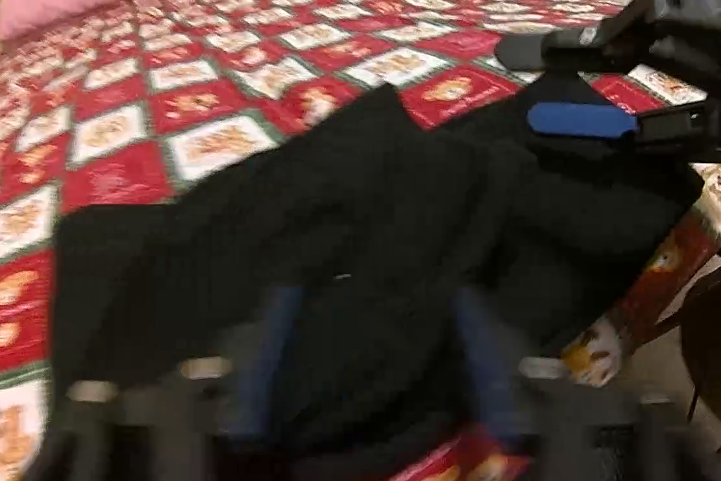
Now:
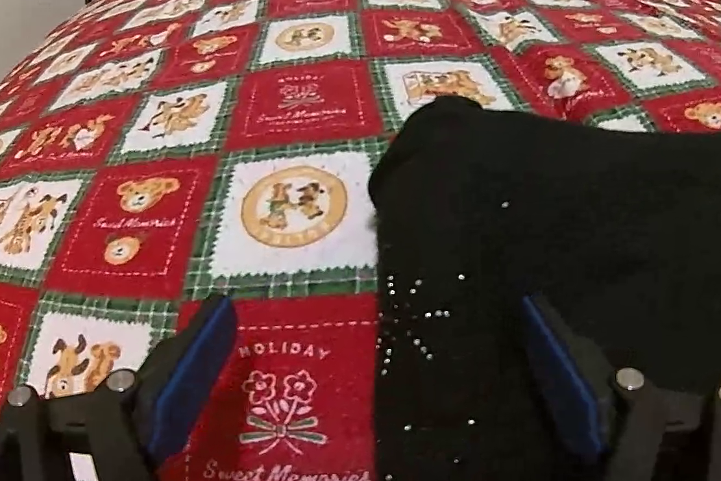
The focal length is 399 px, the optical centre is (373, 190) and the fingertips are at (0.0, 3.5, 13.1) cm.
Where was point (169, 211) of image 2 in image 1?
[32, 295]
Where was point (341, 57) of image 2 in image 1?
[135, 142]
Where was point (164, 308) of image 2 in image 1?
[48, 363]
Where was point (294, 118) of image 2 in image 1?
[106, 200]
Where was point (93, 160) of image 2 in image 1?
out of view
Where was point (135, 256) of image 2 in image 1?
[18, 335]
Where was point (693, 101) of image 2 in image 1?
[432, 85]
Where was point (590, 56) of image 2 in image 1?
[341, 79]
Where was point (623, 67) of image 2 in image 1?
[368, 78]
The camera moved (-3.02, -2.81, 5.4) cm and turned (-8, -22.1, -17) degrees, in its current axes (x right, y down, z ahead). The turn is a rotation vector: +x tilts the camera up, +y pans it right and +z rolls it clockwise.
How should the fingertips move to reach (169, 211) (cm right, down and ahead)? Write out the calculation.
Same point in image 1: (32, 295)
Lens distortion: too large to triangulate
Estimated depth ≈ 18.6 cm
Right of the camera ≈ -10.5 cm
Down from the camera ≈ 1.0 cm
From the fingertips = (right, down, depth) - fingertips = (-10.5, 1.0, 18.6) - (0.0, 3.5, 13.1) = (-10.5, -2.5, 5.5) cm
If I closed now, would that point be between the fingertips? no
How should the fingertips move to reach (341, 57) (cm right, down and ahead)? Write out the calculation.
Same point in image 1: (135, 142)
Lens distortion: too large to triangulate
Estimated depth ≈ 28.8 cm
Right of the camera ≈ -2.4 cm
Down from the camera ≈ -10.0 cm
From the fingertips = (right, down, depth) - fingertips = (-2.4, -10.0, 28.8) - (0.0, 3.5, 13.1) = (-2.4, -13.5, 15.7) cm
If I closed now, would that point be between the fingertips? no
